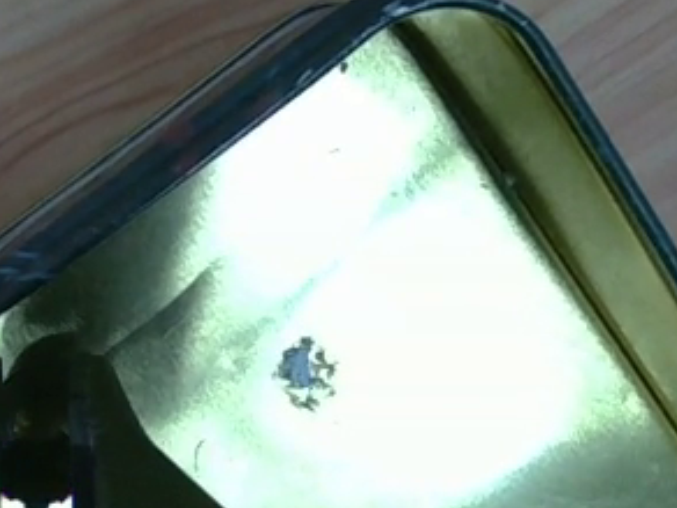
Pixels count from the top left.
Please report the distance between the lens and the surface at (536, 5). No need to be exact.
Its depth is about 16 cm.
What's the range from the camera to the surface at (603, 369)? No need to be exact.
The depth is 18 cm.
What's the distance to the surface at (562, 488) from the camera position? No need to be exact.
About 18 cm from the camera.
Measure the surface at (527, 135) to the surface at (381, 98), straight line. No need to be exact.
It comes to 2 cm.
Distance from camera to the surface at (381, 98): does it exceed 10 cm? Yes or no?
Yes
